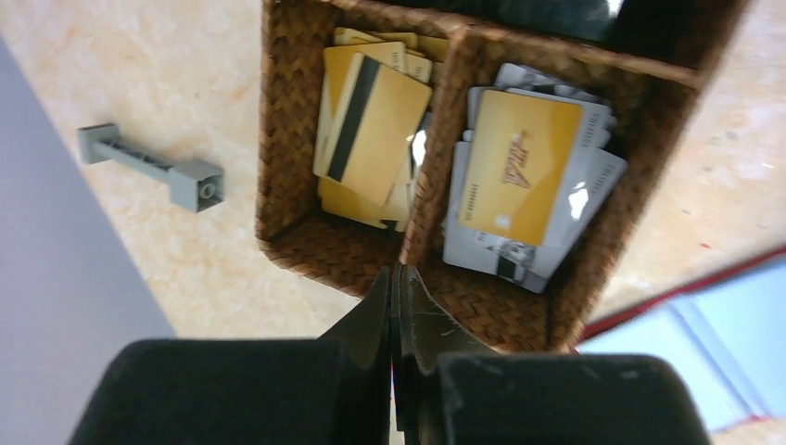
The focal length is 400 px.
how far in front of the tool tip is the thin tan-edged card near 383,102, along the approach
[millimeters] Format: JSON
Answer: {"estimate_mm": 133}
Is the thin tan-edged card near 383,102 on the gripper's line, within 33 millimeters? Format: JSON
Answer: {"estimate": true}
